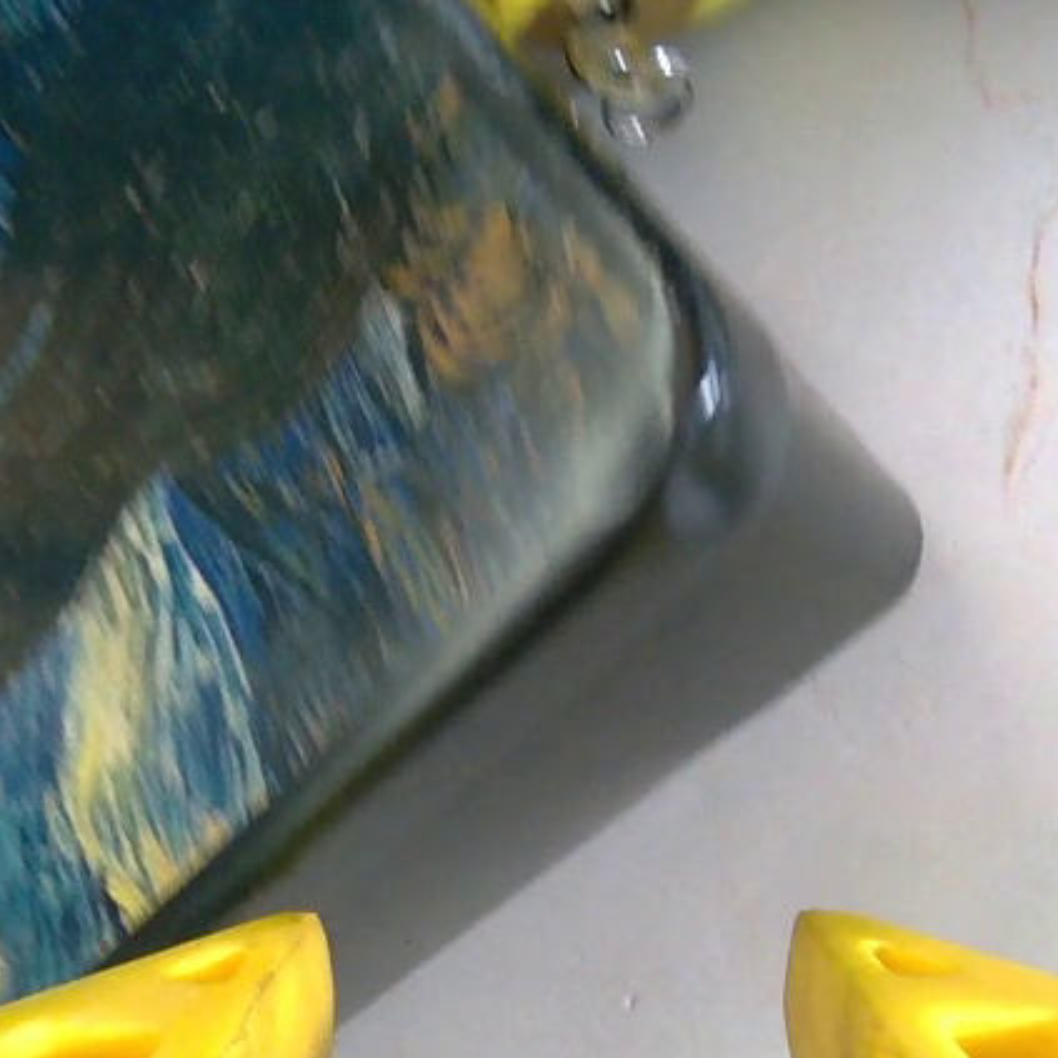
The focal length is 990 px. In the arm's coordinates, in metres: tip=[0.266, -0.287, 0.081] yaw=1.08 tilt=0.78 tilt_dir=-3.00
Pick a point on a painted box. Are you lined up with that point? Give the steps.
Painted box: pixel (241, 451)
Spot straight below the gripper: (776, 882)
Gap right in the image ≈ -0.021 m
Gap up in the image ≈ 0.049 m
Image right, in the arm's axes = (cos(yaw), sin(yaw)) = (cos(1.08), sin(1.08)) = (0.471, 0.882)
Image up, in the arm's axes = (-sin(yaw), cos(yaw)) = (-0.882, 0.471)
Move = gap right · image right + gap up · image up = -0.021 · (0.471, 0.882) + 0.049 · (-0.882, 0.471) = (-0.053, 0.005) m
Target = tip + move = (0.266, -0.287) + (-0.053, 0.005) = (0.213, -0.282) m
Length of the move = √((-0.053)² + 0.005²) = 0.053 m
Lined up (within 0.02 m)? 0.053 ≥ 0.02, so no
